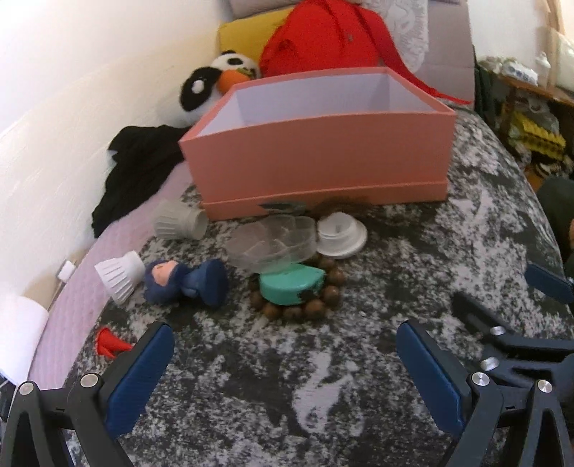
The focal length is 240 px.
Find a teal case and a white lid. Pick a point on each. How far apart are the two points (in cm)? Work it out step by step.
Teal case: at (291, 283), depth ≈ 22.9 cm
White lid: at (340, 235), depth ≈ 26.9 cm
Difference in the image plane ≈ 7.4 cm
Depth difference = 26.9 - 22.9 = 4.0 cm
Distance = √(difference in the image plane² + depth difference²) = √(7.4² + 4.0²) = 8.4 cm
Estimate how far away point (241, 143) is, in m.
0.260
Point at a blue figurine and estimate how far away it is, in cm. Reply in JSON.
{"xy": [187, 282], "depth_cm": 24.6}
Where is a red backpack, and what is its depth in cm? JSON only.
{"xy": [322, 39], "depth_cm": 53.6}
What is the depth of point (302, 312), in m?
0.229
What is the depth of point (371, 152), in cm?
25.5
